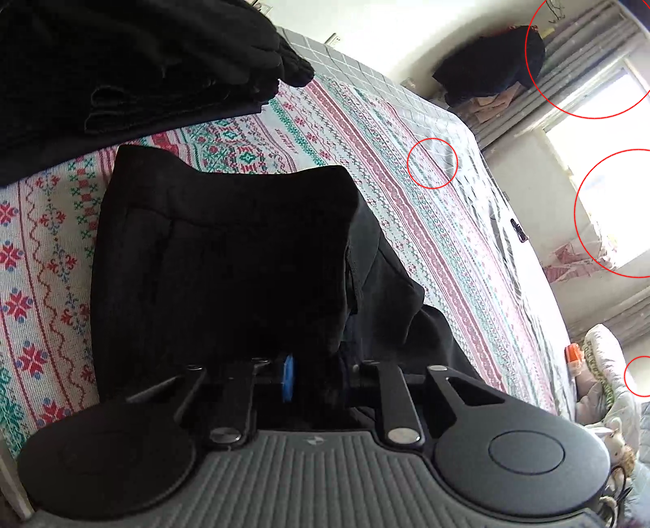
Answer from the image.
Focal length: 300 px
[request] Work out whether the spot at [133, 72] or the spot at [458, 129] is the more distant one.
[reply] That would be the spot at [458, 129].
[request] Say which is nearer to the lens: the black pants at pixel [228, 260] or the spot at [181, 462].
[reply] That's the spot at [181, 462].
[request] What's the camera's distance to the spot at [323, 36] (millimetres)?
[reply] Looks like 1144 millimeters.
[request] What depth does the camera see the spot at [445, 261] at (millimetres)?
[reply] 380 millimeters, roughly.
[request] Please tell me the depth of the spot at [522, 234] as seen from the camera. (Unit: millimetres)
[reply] It's 1067 millimeters away.
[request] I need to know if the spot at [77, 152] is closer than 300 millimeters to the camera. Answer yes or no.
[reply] Yes.
